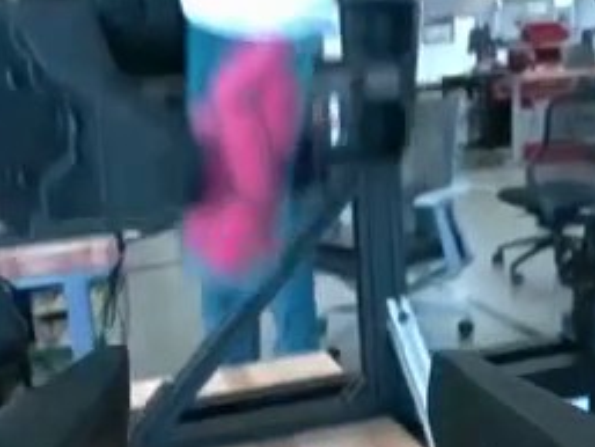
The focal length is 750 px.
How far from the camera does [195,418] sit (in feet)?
2.234

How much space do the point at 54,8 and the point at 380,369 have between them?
0.564 m

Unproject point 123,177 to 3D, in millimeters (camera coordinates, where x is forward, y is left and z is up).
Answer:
(183, 43, 11)

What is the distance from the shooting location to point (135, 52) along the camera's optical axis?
0.185 m

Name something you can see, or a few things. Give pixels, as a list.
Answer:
- bottle [244,110]

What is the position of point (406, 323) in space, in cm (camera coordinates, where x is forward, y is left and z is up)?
(66.9, -9.4, -8.8)

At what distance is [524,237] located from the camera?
4387 mm

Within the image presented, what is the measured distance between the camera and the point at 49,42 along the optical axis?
0.174 metres

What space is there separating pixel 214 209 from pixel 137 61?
4.2cm

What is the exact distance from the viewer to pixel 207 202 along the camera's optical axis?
185 mm

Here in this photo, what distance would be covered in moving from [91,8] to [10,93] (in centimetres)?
2.8

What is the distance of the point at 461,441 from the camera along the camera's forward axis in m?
0.096

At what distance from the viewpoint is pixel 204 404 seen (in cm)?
70.1

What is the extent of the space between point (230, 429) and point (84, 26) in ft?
1.757

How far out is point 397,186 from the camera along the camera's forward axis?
2.181 ft
